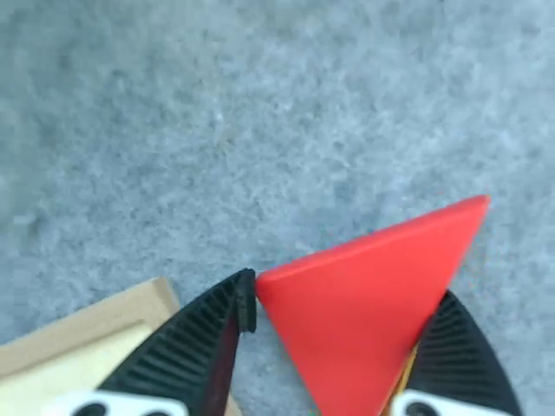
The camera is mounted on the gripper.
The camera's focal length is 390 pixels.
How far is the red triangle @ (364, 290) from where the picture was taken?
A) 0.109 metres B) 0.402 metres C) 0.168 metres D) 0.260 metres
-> A) 0.109 metres
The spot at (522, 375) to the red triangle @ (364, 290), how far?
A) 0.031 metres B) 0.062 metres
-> B) 0.062 metres
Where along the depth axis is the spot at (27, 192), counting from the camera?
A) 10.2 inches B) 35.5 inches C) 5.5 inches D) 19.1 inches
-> C) 5.5 inches
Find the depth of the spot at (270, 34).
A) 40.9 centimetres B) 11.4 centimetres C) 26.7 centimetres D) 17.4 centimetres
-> B) 11.4 centimetres
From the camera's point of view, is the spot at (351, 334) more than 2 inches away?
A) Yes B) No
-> A) Yes
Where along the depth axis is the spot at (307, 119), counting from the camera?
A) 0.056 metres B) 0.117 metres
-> B) 0.117 metres
